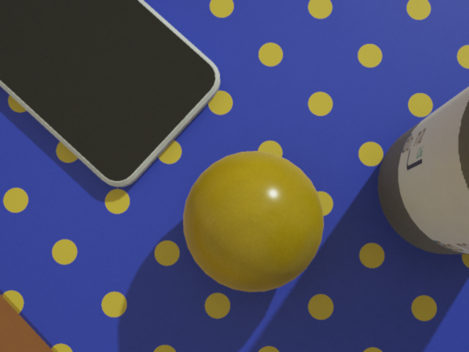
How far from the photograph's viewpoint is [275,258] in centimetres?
26.3

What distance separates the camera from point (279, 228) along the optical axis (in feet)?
0.85

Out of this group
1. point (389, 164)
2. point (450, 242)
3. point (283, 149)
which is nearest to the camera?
point (450, 242)

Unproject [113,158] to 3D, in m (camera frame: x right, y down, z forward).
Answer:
(-0.053, -0.008, 0.311)

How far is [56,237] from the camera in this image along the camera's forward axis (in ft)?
1.03

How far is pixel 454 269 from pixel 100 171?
16.2cm

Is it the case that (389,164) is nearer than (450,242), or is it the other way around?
(450,242)

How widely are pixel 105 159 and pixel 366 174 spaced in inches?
4.59

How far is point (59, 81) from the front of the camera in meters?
0.31

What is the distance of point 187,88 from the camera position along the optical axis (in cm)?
31.4

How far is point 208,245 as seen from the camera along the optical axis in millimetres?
266

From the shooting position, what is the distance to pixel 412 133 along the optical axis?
27.6 centimetres

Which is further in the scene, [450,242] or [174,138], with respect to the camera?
[174,138]

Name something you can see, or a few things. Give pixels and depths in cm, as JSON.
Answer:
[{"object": "ball", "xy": [253, 221], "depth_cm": 25.9}]

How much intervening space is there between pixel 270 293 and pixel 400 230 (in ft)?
0.21

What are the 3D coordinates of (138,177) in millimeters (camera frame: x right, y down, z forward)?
(-43, 0, 316)

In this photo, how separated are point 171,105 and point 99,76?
0.04 meters

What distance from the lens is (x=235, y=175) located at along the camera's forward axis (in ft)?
0.88
